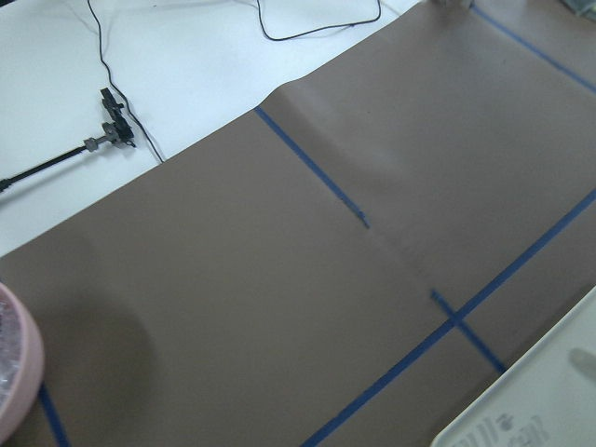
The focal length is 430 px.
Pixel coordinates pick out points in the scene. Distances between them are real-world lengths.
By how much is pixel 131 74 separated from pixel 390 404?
2.023 feet

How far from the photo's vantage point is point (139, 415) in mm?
451

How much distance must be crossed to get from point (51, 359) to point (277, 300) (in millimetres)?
259

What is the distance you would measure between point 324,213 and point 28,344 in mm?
346

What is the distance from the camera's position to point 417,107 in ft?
2.040

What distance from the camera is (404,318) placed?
0.487 m

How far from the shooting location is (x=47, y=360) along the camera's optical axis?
0.479 m

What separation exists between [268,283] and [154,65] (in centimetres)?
43.1

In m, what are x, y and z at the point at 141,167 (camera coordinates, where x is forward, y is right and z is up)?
(0.639, -0.232, 0.087)

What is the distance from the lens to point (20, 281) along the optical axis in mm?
523

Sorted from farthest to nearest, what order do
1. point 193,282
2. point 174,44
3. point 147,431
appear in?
point 174,44, point 193,282, point 147,431

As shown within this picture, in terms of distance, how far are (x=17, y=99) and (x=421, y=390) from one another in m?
0.724

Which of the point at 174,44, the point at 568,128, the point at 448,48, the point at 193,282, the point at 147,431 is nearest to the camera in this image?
the point at 147,431

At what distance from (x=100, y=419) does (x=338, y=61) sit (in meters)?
0.571

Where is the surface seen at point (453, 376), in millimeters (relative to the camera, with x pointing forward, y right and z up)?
(457, 164, -159)

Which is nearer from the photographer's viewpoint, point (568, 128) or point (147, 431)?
point (147, 431)

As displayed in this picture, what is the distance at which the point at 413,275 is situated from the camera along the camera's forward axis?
20.03 inches

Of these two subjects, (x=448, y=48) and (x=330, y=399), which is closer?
(x=330, y=399)

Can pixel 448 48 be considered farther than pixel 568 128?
Yes

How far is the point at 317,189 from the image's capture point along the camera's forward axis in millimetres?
567

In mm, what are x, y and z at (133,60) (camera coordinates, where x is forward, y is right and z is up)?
(711, -271, 271)

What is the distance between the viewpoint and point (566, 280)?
0.499 m

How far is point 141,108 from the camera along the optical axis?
0.666 metres
